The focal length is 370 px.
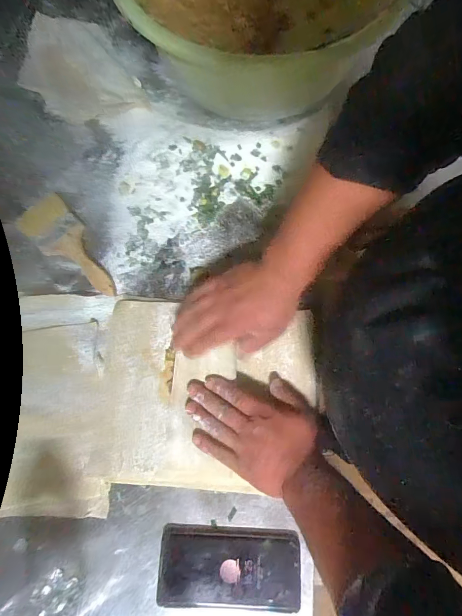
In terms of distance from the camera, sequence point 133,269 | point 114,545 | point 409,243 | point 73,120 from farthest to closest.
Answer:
point 73,120, point 133,269, point 114,545, point 409,243

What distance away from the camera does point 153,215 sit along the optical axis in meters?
0.582

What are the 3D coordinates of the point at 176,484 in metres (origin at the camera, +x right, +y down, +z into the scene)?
(-0.069, 0.220, 0.463)

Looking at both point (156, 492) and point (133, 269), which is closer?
point (156, 492)

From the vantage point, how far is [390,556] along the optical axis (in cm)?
31.2

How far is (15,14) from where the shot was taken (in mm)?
664

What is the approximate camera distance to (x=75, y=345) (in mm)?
525

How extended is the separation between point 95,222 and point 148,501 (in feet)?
1.346

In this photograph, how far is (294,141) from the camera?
0.628 meters

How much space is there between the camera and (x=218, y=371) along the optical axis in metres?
0.484

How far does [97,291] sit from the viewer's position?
1.796 ft

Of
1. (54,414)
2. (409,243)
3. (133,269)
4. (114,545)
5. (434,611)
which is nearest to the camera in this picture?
(434,611)

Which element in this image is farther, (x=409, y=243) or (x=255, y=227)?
(x=255, y=227)

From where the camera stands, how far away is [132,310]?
0.534m

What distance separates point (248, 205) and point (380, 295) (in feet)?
0.929

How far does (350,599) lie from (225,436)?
19.5 centimetres

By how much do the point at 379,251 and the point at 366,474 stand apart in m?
0.225

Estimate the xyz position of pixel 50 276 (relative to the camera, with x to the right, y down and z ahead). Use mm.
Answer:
(-270, -47, 556)

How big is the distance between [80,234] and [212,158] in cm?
24.4

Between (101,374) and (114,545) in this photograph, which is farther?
(101,374)

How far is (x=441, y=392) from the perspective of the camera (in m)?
0.371

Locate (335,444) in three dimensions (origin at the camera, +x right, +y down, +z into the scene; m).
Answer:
(0.112, 0.147, 0.401)
